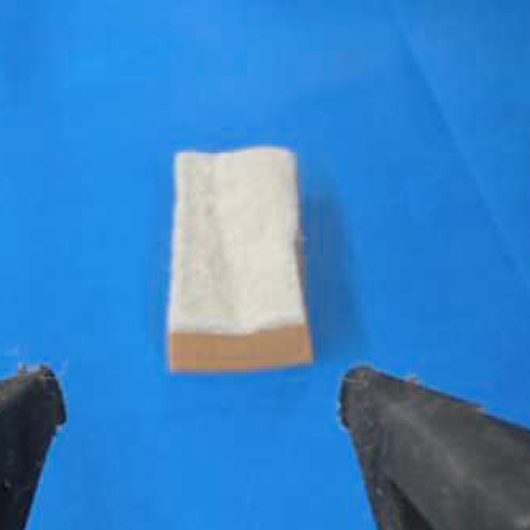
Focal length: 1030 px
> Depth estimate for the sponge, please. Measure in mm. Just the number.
412
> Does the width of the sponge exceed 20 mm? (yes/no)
Yes
